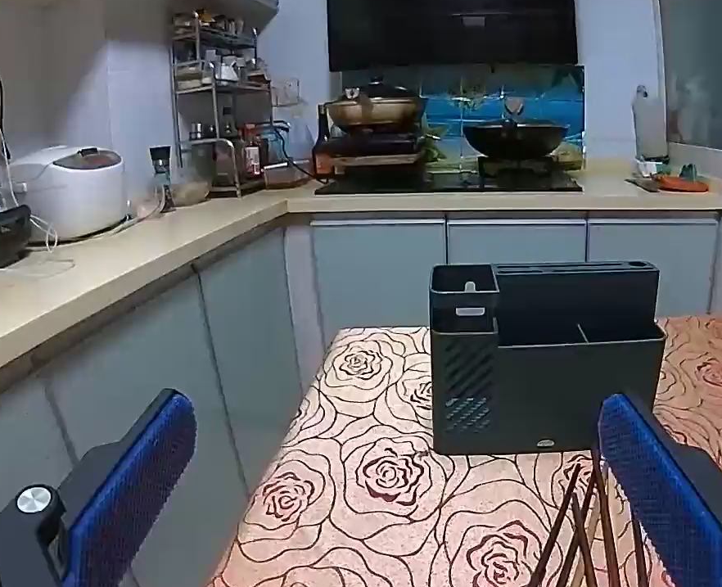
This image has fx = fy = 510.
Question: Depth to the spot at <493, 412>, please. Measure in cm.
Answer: 42.8 cm.

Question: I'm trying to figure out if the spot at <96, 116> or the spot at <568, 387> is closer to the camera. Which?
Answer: The spot at <568, 387>.

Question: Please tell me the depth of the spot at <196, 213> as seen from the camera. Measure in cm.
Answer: 126.5 cm.

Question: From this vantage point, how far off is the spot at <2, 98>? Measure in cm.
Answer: 102.6 cm.

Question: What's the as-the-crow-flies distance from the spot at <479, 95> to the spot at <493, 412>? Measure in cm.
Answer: 147.7 cm.

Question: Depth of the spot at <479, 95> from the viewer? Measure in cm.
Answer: 163.6 cm.

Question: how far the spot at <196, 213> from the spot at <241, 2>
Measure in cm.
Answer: 80.2 cm.

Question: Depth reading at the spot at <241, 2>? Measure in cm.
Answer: 148.2 cm.

